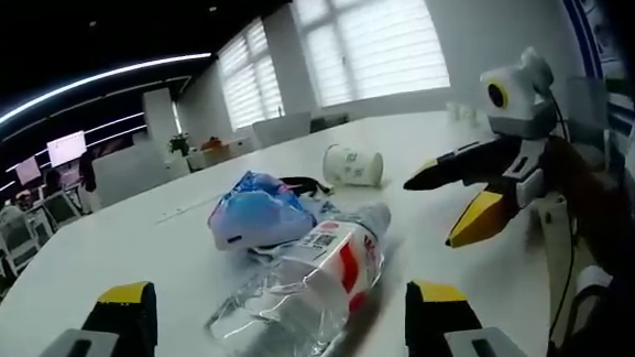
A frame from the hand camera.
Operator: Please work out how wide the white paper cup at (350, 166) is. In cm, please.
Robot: approximately 5.8 cm
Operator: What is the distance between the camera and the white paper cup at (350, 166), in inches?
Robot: approximately 14.0 in
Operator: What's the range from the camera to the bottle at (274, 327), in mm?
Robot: approximately 89 mm
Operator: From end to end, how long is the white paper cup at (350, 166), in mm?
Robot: approximately 97 mm
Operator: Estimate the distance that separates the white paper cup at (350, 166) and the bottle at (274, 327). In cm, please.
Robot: approximately 29.8 cm
